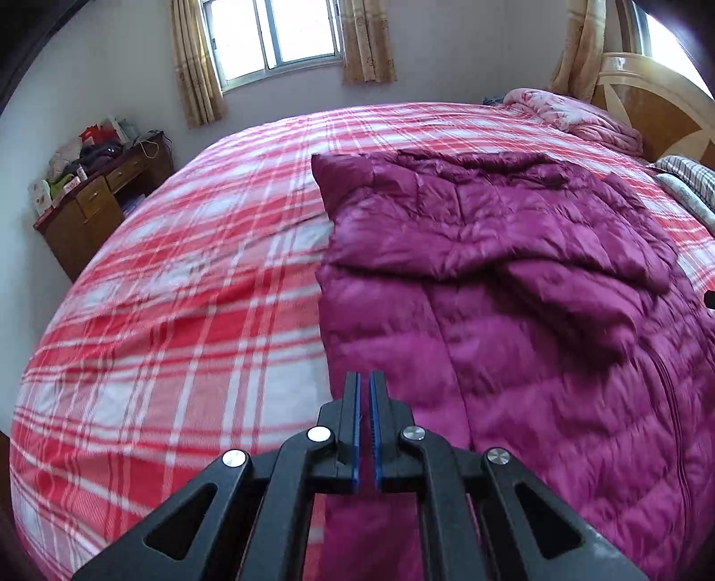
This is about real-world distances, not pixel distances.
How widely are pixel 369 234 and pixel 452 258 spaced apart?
0.062 m

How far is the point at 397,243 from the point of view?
0.611 ft

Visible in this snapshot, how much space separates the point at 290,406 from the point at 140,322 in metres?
0.197

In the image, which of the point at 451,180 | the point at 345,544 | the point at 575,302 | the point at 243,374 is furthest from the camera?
the point at 451,180

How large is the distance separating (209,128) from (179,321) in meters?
2.287

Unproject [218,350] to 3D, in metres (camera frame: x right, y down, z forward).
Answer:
(-0.103, 0.031, 0.181)

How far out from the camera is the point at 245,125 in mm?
1678

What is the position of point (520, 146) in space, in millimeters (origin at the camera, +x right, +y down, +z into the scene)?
(356, -356, 454)

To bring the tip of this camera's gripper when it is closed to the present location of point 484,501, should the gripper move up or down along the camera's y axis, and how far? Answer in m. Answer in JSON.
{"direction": "down", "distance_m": 0.019}

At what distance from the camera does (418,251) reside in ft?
0.595

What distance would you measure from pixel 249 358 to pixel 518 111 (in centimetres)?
134.9

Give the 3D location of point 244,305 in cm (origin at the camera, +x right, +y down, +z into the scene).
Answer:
(-9.4, -0.2, 21.2)

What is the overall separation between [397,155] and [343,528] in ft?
1.155

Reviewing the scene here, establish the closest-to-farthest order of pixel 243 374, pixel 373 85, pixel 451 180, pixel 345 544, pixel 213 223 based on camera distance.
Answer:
pixel 345 544 → pixel 243 374 → pixel 451 180 → pixel 213 223 → pixel 373 85

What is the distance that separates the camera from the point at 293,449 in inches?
2.80

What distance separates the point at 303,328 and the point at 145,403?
0.455 ft

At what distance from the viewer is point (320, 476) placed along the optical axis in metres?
0.066

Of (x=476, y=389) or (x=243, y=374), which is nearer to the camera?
(x=476, y=389)

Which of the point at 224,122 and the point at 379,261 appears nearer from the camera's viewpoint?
the point at 379,261

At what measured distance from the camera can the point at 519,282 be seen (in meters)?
0.150

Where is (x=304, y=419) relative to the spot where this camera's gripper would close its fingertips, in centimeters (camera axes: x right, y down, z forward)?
(-3.1, 2.8, 1.3)

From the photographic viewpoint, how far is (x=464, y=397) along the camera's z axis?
12.7 centimetres

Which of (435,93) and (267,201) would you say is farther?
(435,93)

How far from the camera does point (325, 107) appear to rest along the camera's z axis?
1.662 meters

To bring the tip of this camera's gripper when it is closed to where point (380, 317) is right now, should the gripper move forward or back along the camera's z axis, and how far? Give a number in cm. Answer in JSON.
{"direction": "forward", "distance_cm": 2.9}

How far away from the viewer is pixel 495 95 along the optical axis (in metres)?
1.505

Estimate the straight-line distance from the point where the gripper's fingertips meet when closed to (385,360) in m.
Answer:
0.018
